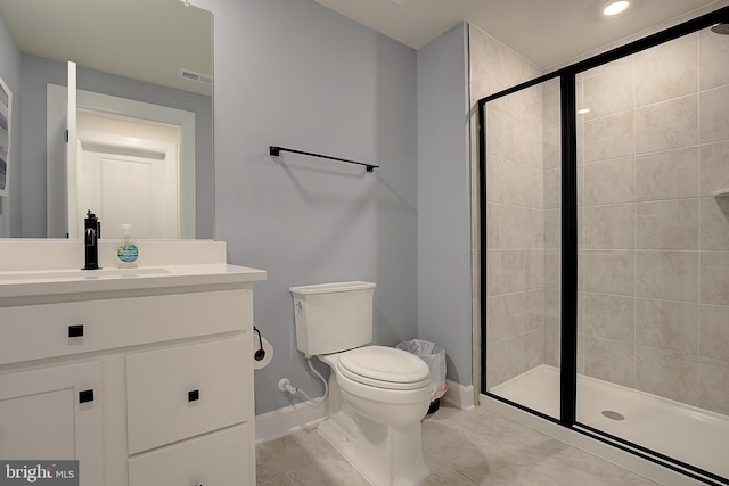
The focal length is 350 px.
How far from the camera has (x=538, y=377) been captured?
207 centimetres

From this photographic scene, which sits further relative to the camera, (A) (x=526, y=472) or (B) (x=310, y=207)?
(B) (x=310, y=207)

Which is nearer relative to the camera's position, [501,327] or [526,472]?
[526,472]

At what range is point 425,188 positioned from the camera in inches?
92.4

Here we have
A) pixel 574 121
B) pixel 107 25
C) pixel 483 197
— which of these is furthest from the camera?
pixel 483 197

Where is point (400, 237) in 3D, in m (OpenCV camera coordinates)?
(0.23, -0.04, 2.30)

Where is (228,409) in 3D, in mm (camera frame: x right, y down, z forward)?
(-429, 524, 1109)

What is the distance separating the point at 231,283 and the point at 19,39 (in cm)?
118

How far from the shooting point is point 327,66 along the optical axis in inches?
77.5

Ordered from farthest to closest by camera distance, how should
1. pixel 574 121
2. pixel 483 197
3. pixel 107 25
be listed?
pixel 483 197 → pixel 574 121 → pixel 107 25

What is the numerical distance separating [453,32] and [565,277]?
5.19 ft

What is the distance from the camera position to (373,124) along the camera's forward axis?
217 centimetres

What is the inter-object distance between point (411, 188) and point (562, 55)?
1433 mm

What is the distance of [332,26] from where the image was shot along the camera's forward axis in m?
1.99

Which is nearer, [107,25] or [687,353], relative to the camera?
[107,25]

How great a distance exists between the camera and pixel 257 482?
1.43 meters

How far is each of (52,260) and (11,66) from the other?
0.69 meters

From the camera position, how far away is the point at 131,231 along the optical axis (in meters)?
1.41

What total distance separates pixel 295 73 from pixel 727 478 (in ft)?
8.41

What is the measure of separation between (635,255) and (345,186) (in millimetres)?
1681

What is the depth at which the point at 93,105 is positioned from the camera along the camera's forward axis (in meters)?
1.36

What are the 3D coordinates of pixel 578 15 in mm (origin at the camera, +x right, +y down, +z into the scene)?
(1229, -1311, 2027)

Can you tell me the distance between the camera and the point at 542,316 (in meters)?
2.05
